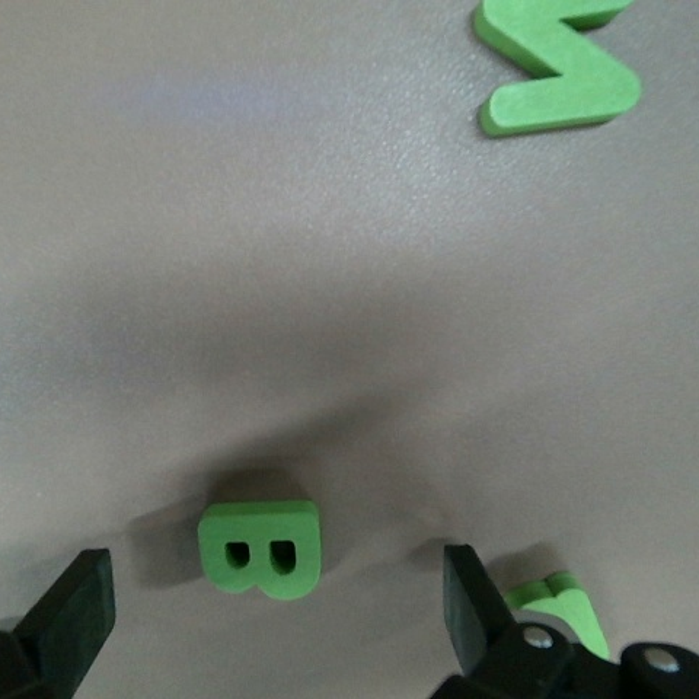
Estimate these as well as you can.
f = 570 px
Input: The small green foam letter near column 262, row 545: how far above or below the gripper axis, as the wrist camera sees it (cm)?
Output: up by 1.4 cm
